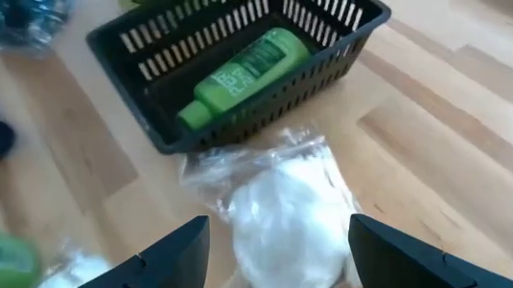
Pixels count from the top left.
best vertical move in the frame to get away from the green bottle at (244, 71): down
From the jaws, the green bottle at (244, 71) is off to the left as seen in the photo.
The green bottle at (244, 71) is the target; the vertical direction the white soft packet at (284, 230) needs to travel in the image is up.
